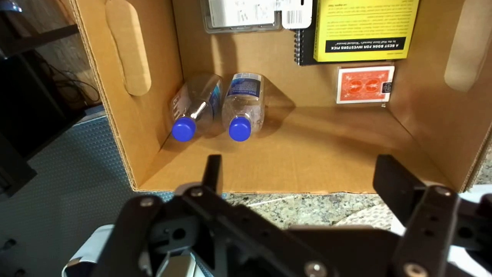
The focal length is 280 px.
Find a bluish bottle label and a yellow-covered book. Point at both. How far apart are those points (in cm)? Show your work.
Bluish bottle label: at (246, 81), depth: about 46.8 cm
Yellow-covered book: at (364, 27), depth: about 43.2 cm
Difference across the image: about 19.5 cm
Depth difference = 46.8 - 43.2 = 3.6 cm
Straight-line distance = sqrt(difference across the image^2 + depth difference^2) = sqrt(19.5^2 + 3.6^2) = 19.8 cm
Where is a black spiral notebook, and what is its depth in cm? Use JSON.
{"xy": [305, 35], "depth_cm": 47.1}
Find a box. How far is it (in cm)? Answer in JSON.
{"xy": [309, 155], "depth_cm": 40.0}
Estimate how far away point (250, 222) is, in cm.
9.0
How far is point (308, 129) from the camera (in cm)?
46.9
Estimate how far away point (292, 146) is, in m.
0.42
